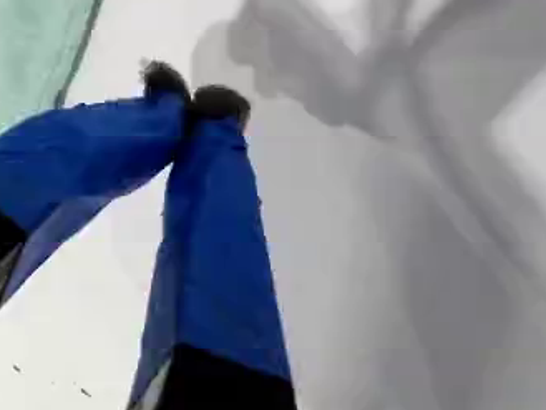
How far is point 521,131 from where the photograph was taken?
16.6cm

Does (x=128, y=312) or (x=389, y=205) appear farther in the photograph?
(x=128, y=312)

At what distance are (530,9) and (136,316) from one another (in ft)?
0.474

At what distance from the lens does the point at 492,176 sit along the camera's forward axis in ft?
0.563

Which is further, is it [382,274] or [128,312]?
[128,312]

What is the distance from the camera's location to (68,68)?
23.8 cm

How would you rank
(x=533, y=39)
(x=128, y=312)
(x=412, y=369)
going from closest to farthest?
(x=533, y=39), (x=412, y=369), (x=128, y=312)

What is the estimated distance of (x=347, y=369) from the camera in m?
0.205

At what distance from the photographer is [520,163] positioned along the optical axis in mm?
167

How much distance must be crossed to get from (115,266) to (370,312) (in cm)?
8.8

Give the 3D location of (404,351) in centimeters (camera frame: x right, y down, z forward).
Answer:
(3.0, 3.4, 19.4)

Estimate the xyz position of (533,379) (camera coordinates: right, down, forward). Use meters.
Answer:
(0.053, 0.036, 0.177)

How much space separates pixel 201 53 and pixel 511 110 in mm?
80

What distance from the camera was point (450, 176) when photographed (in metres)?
0.177

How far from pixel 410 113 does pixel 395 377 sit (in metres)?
0.063

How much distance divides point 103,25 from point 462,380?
0.132 meters

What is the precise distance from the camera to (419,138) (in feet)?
0.587

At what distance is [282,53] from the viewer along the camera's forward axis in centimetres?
19.5

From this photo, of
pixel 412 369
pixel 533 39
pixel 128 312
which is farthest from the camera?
pixel 128 312

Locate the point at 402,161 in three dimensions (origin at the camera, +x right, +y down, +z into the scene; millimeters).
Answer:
(28, -10, 183)

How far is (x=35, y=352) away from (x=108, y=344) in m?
0.043

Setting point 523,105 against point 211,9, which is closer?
point 523,105

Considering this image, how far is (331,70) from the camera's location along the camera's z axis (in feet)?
0.616
